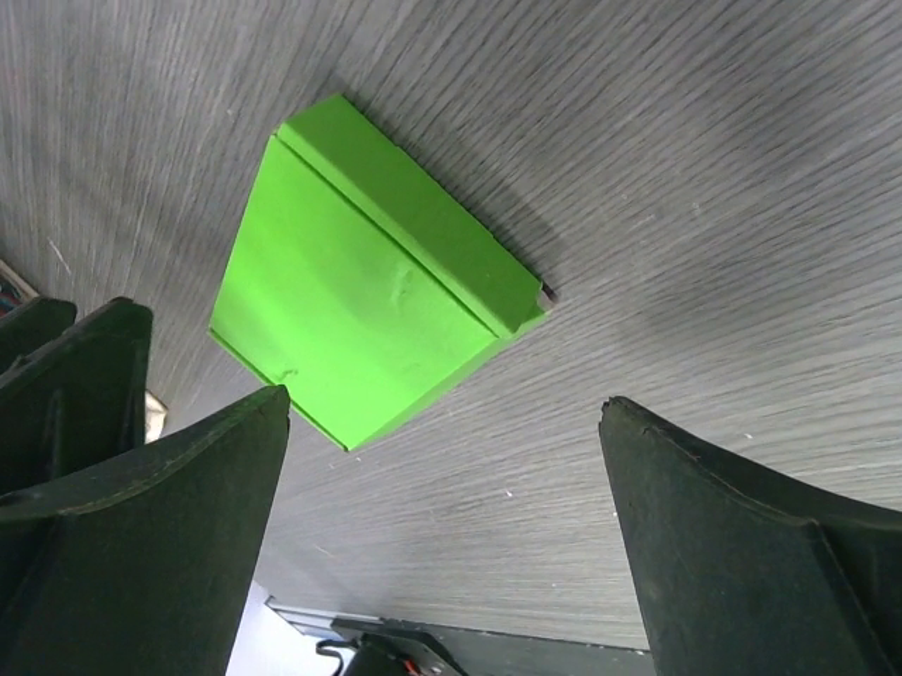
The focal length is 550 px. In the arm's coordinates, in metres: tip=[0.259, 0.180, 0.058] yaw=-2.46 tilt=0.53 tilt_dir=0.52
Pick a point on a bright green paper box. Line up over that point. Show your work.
Bright green paper box: at (368, 295)
Going straight down, the gripper lands at: (474, 361)
Error right in the image: about -0.035 m
Error up in the image: about 0.011 m
Image right, in the arm's axes = (cos(yaw), sin(yaw)) = (cos(-2.46), sin(-2.46)) = (-0.777, -0.630)
Image up, in the arm's axes = (-sin(yaw), cos(yaw)) = (0.630, -0.777)
Move = error right * image right + error up * image up = -0.035 * (-0.777, -0.630) + 0.011 * (0.630, -0.777) = (0.034, 0.014) m
Target = tip + move = (0.259, 0.180) + (0.034, 0.014) = (0.293, 0.194) m
Distance to move = sqrt(0.034^2 + 0.014^2) = 0.037 m
Lined up to begin with (within 0.02 m)? 0.037 >= 0.02, so no
